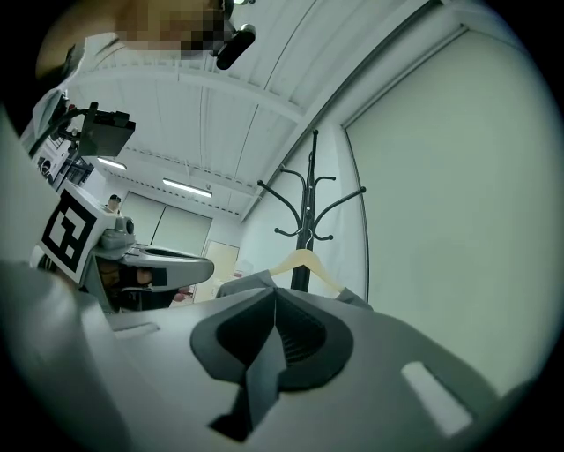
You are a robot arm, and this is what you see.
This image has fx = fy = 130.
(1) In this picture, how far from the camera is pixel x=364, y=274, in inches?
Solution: 24.8 inches.
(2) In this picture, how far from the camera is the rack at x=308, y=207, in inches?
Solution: 19.4 inches.
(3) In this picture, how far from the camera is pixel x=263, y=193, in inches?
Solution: 115.1 inches.
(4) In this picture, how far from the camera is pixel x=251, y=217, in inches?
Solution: 138.6 inches.
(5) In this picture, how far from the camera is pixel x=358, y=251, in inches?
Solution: 25.7 inches.
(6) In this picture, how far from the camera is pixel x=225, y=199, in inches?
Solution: 143.7 inches.
